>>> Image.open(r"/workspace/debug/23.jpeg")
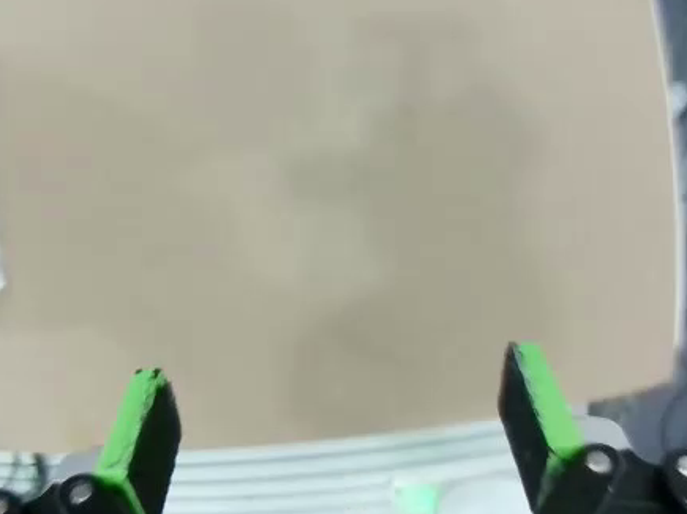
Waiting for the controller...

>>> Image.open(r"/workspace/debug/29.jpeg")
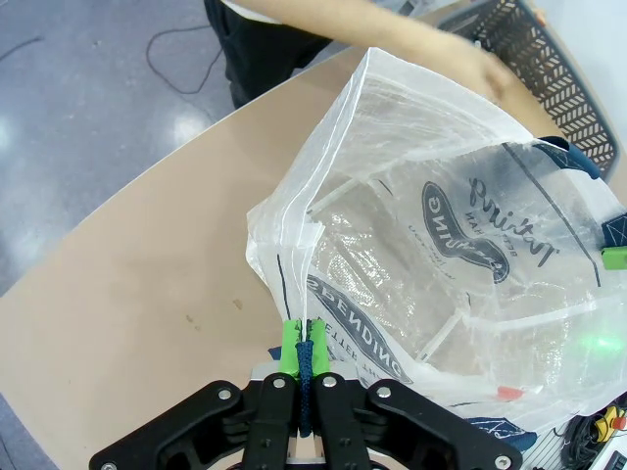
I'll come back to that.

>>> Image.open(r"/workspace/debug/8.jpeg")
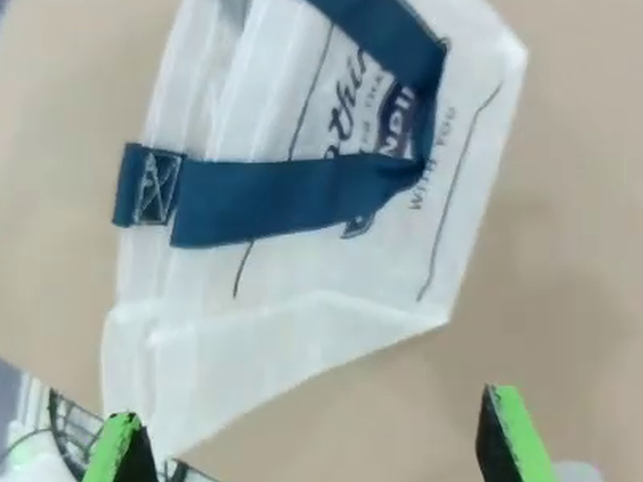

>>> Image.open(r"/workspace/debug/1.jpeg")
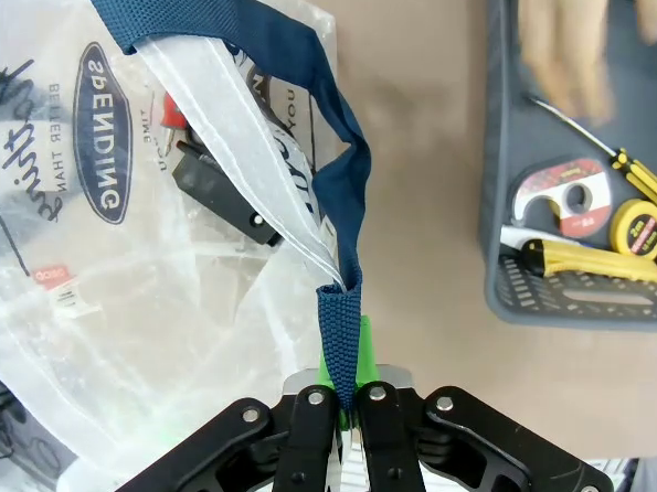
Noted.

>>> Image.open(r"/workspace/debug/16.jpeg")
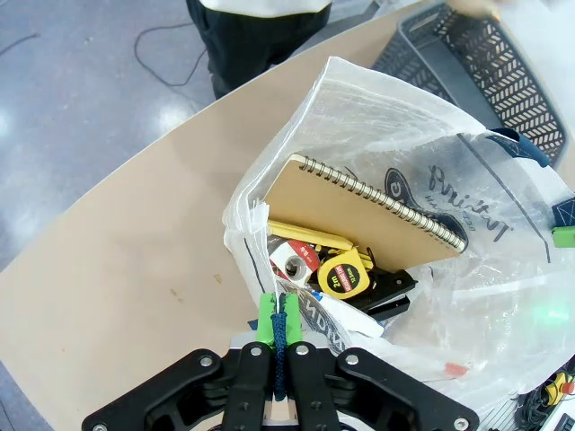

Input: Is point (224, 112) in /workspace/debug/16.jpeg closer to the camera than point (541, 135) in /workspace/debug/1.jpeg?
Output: no
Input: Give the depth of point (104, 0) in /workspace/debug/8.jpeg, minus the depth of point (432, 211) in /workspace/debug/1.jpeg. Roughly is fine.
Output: 10 inches
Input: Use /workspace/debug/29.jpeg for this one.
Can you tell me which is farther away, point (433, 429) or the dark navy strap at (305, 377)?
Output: the dark navy strap at (305, 377)
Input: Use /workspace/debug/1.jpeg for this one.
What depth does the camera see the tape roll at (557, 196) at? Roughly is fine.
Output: approximately 12 inches
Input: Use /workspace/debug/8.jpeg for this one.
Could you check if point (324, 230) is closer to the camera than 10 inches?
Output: no
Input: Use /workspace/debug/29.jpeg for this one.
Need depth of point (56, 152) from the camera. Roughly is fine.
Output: approximately 45 inches
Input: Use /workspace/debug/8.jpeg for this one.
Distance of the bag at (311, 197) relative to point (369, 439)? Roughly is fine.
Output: approximately 10 inches
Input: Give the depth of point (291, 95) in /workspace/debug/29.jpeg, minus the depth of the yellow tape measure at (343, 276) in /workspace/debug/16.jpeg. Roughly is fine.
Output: 3 inches
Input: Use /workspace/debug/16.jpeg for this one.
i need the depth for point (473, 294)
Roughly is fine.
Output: approximately 12 inches
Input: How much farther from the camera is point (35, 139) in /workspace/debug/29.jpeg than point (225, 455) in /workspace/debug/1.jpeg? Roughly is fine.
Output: 41 inches
